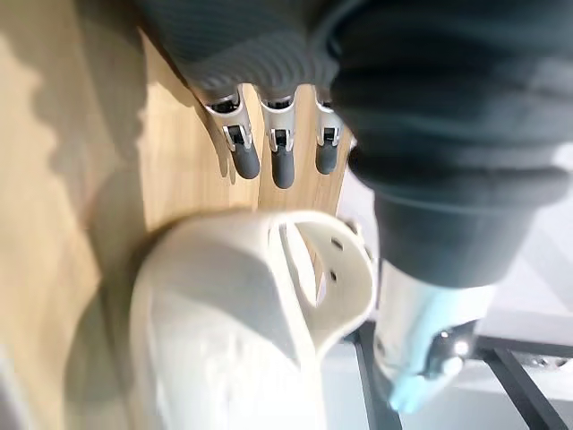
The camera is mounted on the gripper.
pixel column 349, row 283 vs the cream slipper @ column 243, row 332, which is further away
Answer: pixel column 349, row 283
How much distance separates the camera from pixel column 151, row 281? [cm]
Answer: about 9.9 cm
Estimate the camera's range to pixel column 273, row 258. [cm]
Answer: about 11.3 cm
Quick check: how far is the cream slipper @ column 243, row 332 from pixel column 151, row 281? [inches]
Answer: about 1.5 in
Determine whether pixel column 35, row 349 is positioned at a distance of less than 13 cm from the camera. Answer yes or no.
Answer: yes
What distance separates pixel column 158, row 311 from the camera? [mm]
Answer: about 94 mm
